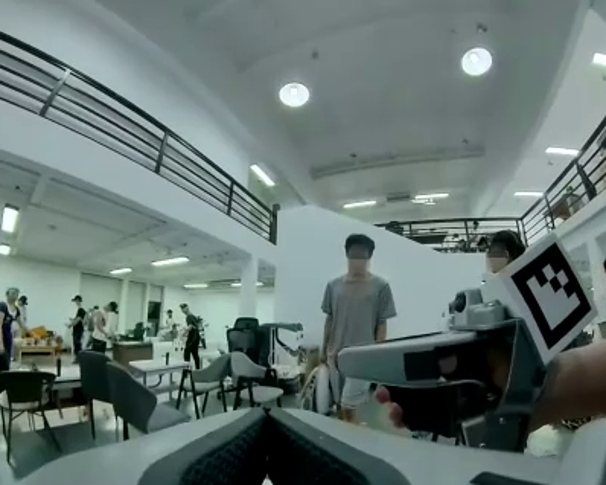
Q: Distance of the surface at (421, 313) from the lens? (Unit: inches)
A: about 153.3 inches
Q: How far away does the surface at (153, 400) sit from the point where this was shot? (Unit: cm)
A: about 93.2 centimetres
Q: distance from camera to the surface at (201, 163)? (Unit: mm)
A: about 3819 millimetres
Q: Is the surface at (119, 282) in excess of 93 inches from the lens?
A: yep
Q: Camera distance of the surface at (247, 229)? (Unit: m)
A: about 4.435 metres
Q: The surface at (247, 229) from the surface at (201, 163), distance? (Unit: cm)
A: about 147.2 centimetres
